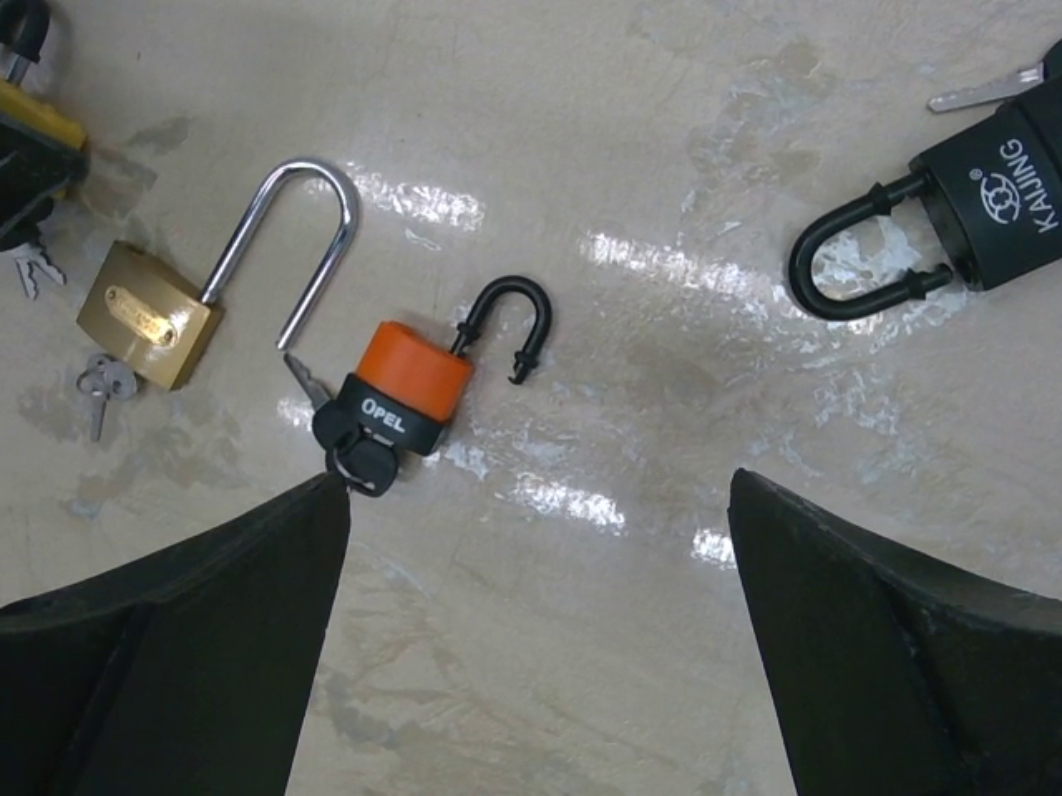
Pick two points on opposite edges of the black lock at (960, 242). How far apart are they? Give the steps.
Actual size ≈ 5.2 cm
Edge pixels: (912, 160), (987, 289)
Size in pixels = √((987 - 912)² + (289 - 160)²) = 149 px
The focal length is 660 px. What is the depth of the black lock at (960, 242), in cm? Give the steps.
Distance from the camera = focal length · actual size / size in pixels = 660 · 5.2 / 149 = 23.0 cm
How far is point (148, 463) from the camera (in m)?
0.32
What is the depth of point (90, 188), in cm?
30.3
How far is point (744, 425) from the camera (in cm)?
26.0
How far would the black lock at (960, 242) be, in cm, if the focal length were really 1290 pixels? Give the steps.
Distance from the camera = focal length · actual size / size in pixels = 1290 · 5.2 / 149 = 45.0 cm
